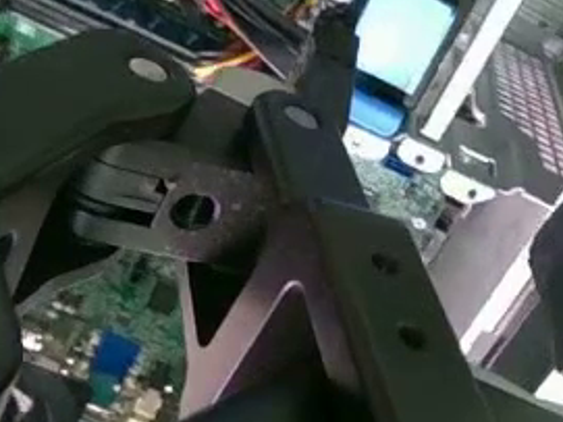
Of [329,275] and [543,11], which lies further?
[543,11]

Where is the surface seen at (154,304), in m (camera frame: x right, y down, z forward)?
(-0.065, 0.049, 0.450)

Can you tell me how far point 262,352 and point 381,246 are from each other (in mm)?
19

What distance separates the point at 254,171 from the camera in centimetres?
10.5

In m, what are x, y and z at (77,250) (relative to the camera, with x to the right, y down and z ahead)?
(-0.024, 0.005, 0.103)

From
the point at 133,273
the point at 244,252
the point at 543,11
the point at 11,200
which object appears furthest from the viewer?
the point at 133,273

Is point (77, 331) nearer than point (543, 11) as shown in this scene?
No

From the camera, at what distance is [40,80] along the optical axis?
9.6 centimetres

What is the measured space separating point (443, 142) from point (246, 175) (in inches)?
5.39

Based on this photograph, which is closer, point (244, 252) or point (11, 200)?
point (11, 200)

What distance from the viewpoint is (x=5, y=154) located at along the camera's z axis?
3.33 inches

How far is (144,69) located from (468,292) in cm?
25.5

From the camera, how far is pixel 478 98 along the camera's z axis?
0.877ft

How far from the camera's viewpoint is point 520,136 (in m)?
0.258

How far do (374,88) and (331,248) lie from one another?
0.472 feet

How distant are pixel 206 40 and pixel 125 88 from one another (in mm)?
254

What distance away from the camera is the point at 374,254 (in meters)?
0.087

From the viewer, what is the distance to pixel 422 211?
0.393 metres

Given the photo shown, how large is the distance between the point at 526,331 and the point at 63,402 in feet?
0.875

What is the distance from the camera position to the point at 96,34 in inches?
4.29

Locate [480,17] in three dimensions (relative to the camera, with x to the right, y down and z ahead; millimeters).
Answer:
(52, -51, 211)

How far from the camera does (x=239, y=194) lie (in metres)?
0.104

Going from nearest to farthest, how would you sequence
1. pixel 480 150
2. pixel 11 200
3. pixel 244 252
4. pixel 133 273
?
pixel 11 200 → pixel 244 252 → pixel 480 150 → pixel 133 273
